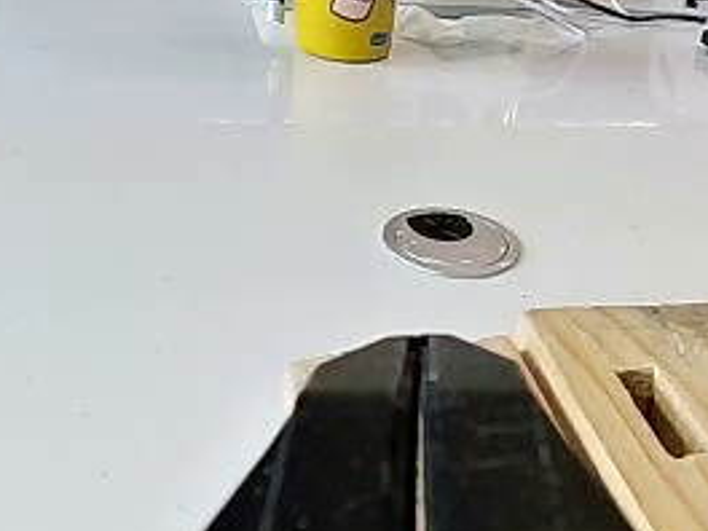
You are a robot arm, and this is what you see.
Which is at a greater distance from the camera, the spot at x=164, y=304 or the spot at x=510, y=213? Use a full sentence.

Between the spot at x=164, y=304 and the spot at x=510, y=213, the more distant from the lens is the spot at x=510, y=213.

Which is at a greater distance from the camera, the spot at x=462, y=92 or the spot at x=97, y=309? Use a full sentence.

Between the spot at x=462, y=92 and the spot at x=97, y=309, the more distant from the lens is the spot at x=462, y=92.

Which is at a greater distance from the camera, the spot at x=130, y=301 or the spot at x=307, y=186? Use a full sentence.

Between the spot at x=130, y=301 and the spot at x=307, y=186, the more distant from the lens is the spot at x=307, y=186.

Quick one: depth of the spot at x=438, y=124 (m)? Use a full sentence.

In this image, the depth of the spot at x=438, y=124 is roughly 0.442 m.

